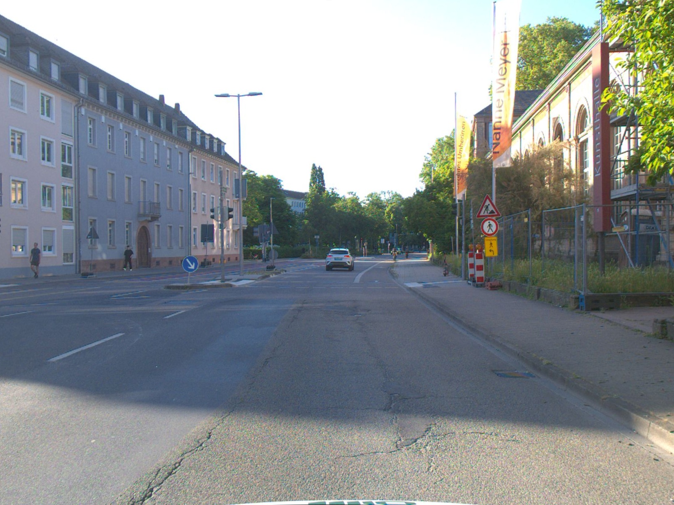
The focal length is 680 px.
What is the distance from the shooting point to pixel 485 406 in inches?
269

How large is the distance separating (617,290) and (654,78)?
786cm

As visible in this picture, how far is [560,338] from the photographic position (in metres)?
10.7

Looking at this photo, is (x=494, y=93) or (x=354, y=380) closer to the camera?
(x=354, y=380)

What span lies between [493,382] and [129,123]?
163 feet

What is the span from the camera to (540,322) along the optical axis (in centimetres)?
1265

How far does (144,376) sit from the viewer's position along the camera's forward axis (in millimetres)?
8017

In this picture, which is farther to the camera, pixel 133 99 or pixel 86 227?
pixel 133 99

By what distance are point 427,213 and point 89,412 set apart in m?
47.3

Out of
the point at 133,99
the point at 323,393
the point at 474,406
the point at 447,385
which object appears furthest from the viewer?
the point at 133,99

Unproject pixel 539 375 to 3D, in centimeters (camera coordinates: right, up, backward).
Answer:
(258, -150, -873)

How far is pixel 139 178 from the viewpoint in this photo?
55.3 metres

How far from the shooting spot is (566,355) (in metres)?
9.17

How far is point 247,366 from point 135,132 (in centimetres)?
4921

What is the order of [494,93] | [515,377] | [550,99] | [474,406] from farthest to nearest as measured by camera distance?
[550,99] → [494,93] → [515,377] → [474,406]

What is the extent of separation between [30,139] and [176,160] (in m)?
24.1

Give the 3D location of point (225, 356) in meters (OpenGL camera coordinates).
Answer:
(-1.58, -1.41, -9.62)

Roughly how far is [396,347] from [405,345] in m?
0.42

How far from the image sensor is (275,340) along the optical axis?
11.2 meters

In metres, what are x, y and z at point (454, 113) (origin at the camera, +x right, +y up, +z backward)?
(7.07, 7.97, -41.10)

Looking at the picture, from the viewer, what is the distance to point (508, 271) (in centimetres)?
2194

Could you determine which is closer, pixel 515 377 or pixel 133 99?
pixel 515 377

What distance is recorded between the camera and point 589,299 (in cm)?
1428
